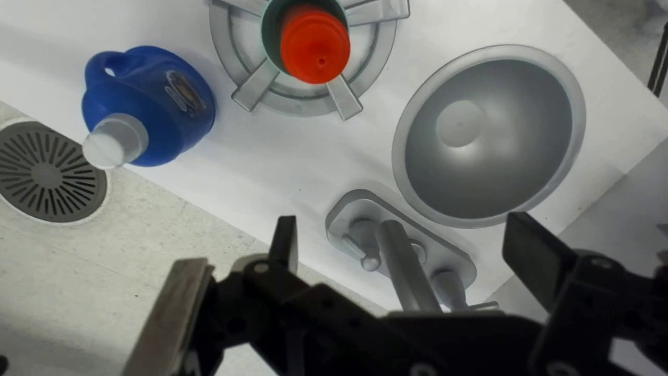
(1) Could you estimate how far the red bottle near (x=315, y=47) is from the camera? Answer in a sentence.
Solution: From the look of it, the red bottle near (x=315, y=47) is 21.6 centimeters from the camera.
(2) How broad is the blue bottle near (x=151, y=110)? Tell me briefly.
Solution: In reality, the blue bottle near (x=151, y=110) is 9.3 centimeters wide.
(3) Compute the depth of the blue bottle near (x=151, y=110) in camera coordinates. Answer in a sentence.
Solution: In camera coordinates, the blue bottle near (x=151, y=110) has a depth of 23.1 centimeters.
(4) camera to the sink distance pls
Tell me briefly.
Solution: The depth at the sink is 33.8 centimeters.
